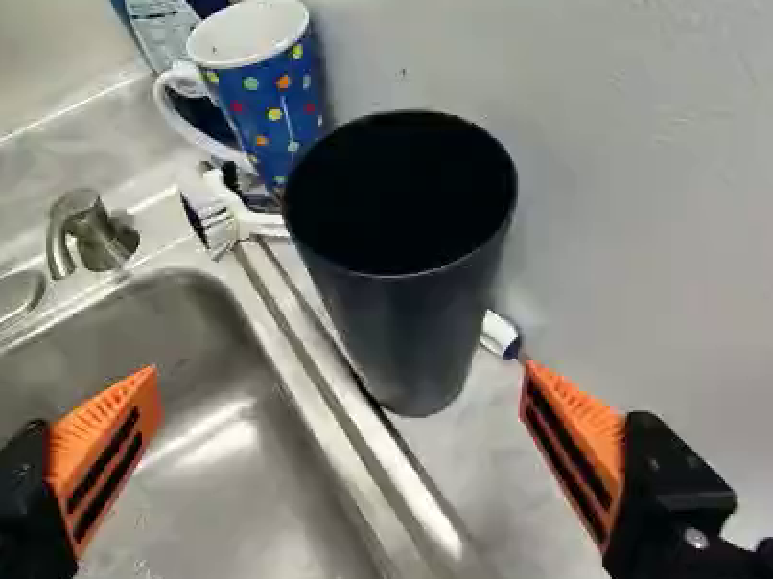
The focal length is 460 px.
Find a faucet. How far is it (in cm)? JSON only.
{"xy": [108, 238], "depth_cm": 40.0}
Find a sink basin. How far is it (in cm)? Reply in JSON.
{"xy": [231, 560], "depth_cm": 44.3}
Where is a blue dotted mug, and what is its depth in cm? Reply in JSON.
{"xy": [252, 52], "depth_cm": 32.1}
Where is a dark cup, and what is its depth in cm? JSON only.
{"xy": [401, 200], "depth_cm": 22.5}
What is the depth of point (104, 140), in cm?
43.5
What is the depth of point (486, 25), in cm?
18.4
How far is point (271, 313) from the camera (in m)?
0.353
